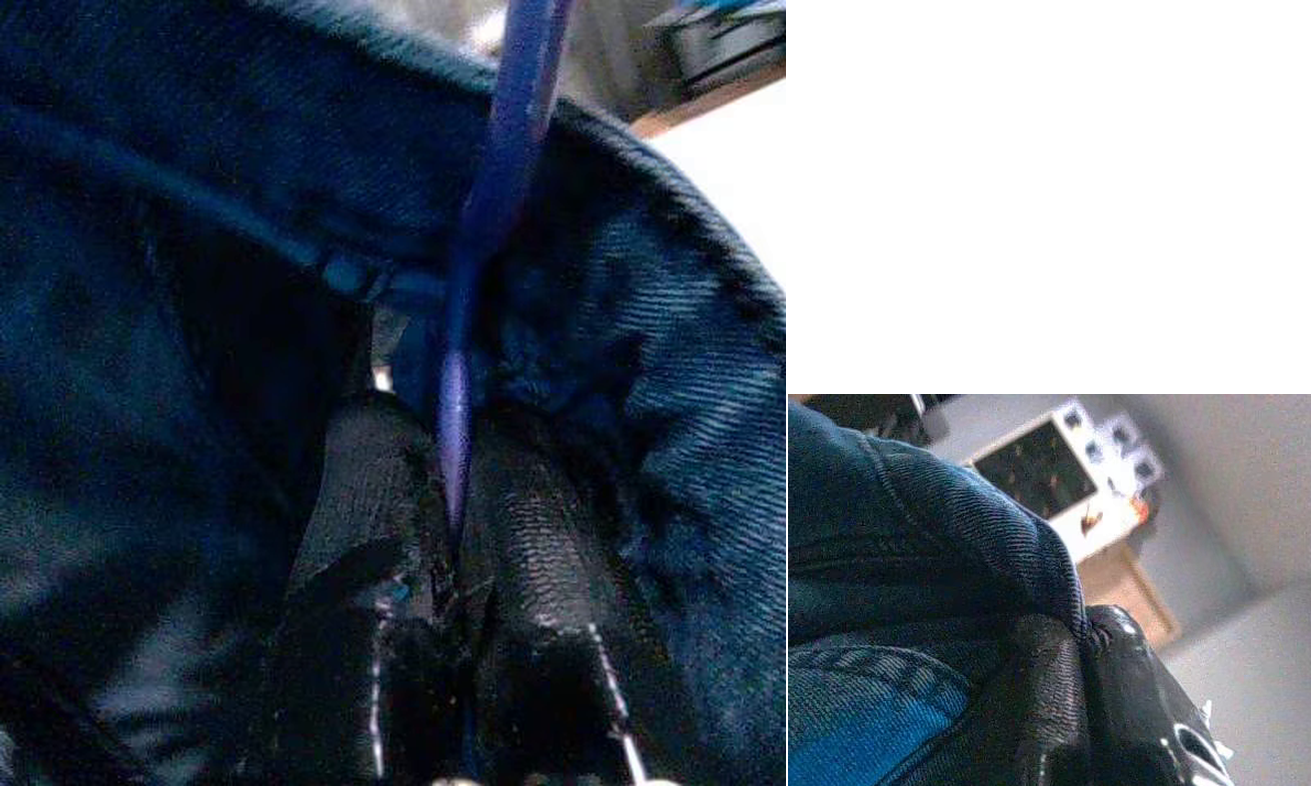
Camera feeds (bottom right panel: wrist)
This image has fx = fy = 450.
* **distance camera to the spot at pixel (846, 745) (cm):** 7
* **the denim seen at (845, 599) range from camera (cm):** 10
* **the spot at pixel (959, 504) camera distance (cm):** 9
